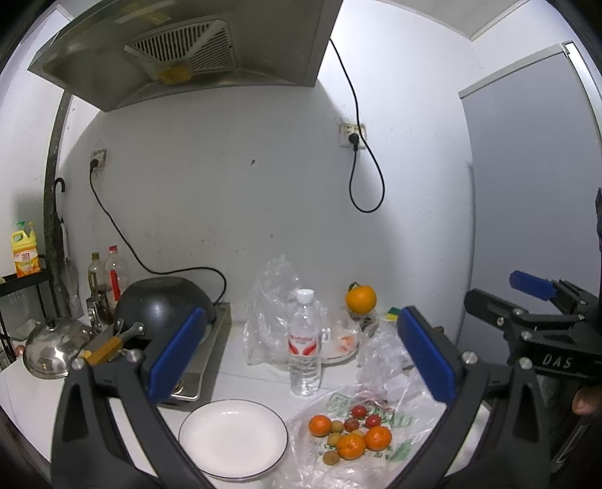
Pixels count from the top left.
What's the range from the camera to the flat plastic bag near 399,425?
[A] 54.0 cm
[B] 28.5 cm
B
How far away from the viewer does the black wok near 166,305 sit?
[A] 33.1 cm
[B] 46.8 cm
B
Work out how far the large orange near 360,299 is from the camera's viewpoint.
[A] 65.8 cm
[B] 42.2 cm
A
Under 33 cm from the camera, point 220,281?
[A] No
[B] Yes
A
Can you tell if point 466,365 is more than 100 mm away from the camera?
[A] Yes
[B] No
B
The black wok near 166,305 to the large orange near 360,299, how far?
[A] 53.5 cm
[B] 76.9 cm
A
